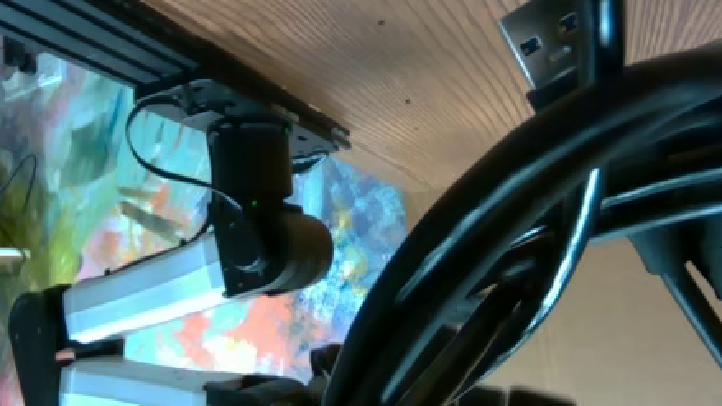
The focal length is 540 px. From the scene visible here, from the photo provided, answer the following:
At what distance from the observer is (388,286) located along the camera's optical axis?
0.234 feet

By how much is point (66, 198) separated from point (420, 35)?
4.152 feet

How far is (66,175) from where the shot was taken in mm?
1362

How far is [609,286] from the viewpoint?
84.4 centimetres

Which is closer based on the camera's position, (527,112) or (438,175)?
(527,112)

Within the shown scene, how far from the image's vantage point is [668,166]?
81 millimetres

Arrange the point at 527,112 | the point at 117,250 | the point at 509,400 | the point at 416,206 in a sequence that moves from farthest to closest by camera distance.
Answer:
the point at 117,250, the point at 416,206, the point at 527,112, the point at 509,400

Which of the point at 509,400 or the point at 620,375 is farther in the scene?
the point at 620,375

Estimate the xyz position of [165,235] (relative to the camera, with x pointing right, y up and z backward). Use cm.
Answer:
(-46.1, -7.7, -122.9)

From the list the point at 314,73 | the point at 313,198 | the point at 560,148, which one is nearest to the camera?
the point at 560,148

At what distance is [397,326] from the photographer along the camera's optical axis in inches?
2.79

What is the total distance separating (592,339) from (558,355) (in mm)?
58

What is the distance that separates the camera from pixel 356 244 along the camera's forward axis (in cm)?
103.5

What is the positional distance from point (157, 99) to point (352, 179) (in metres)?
0.694

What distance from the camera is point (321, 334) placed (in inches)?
40.91

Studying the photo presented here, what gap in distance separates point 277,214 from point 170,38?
13.9 cm

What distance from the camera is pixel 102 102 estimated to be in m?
1.357

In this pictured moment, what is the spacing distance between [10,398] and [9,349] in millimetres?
130

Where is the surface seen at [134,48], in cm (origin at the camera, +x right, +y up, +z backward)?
(-13.6, 9.3, -31.8)

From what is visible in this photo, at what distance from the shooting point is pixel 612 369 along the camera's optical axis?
0.824 m

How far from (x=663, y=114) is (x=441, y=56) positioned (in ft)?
1.219

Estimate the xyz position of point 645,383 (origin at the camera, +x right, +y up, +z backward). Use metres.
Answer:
(0.425, -0.271, -0.805)

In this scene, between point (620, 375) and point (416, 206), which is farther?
point (416, 206)
